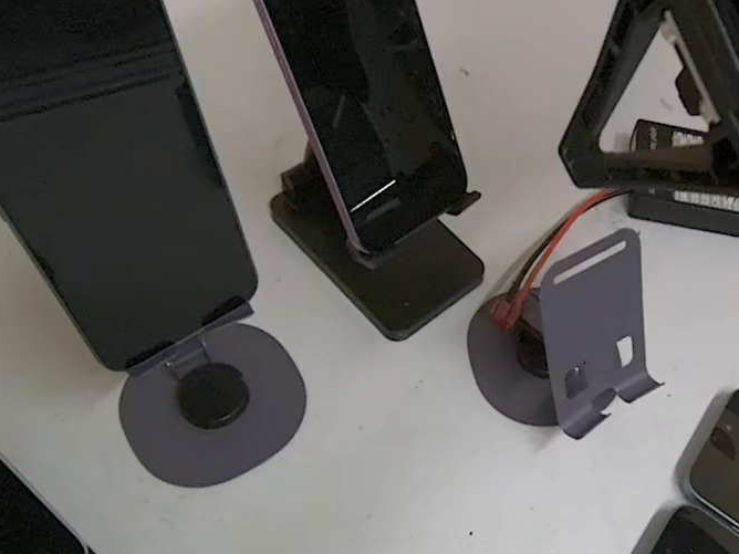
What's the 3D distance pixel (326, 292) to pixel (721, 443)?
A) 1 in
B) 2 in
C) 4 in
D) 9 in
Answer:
D) 9 in
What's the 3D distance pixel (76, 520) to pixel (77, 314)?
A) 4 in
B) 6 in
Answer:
A) 4 in
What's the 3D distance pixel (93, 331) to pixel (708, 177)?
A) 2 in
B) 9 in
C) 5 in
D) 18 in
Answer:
B) 9 in
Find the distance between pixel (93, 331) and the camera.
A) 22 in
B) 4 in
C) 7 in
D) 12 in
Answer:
D) 12 in
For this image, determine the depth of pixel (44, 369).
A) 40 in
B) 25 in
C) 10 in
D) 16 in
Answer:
D) 16 in
